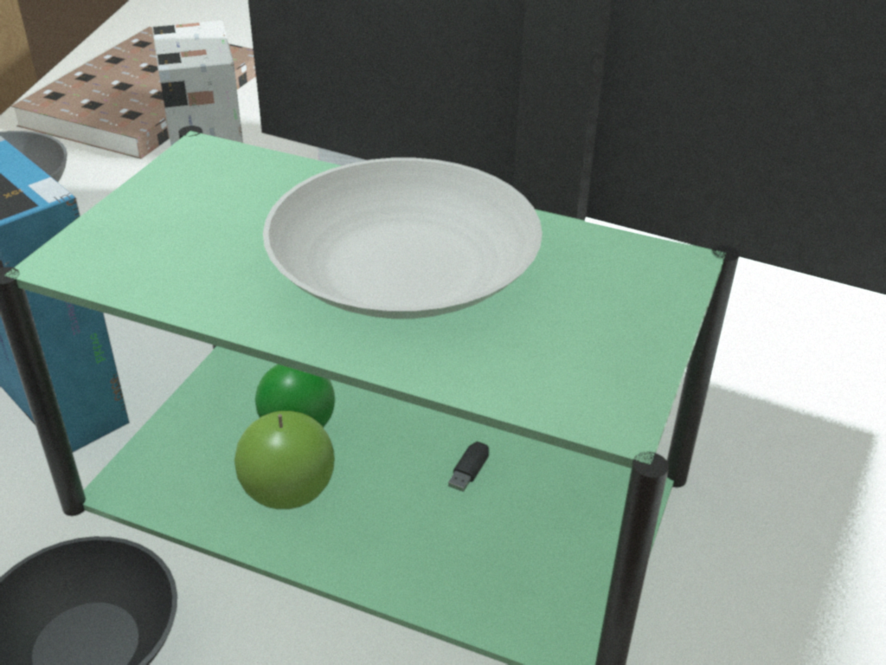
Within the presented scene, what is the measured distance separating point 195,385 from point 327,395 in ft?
0.42

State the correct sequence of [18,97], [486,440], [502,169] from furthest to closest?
[18,97] > [502,169] > [486,440]

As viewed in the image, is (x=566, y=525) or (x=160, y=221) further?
(x=566, y=525)

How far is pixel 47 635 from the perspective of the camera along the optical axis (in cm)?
62.0

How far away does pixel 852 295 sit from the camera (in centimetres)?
90.7

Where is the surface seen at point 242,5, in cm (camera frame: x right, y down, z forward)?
(-27.1, -44.2, 140.3)

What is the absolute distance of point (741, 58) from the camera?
0.71m

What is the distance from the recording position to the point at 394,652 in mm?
619

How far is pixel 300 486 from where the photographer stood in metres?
0.66

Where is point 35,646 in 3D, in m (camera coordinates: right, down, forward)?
(-0.241, 0.186, 0.614)

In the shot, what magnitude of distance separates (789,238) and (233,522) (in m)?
0.45

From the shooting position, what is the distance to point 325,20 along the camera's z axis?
2.763ft

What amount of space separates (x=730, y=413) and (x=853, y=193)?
0.18 meters

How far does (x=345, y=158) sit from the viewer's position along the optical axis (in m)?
1.06

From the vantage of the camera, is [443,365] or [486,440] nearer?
[443,365]

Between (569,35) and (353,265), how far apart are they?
0.26 meters

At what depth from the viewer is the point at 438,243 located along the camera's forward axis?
0.61m
